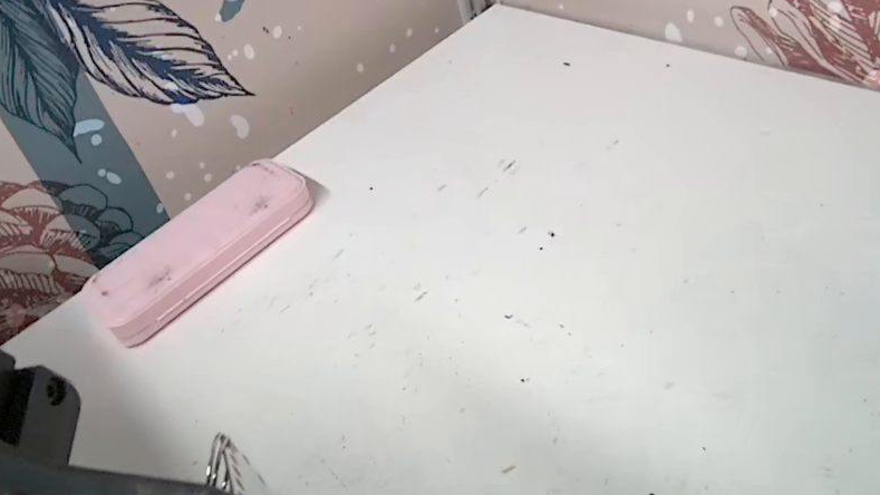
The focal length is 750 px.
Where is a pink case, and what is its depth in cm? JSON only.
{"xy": [260, 203], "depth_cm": 67.6}
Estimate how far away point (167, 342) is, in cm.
60.5
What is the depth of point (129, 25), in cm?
72.4
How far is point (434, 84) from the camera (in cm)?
80.3
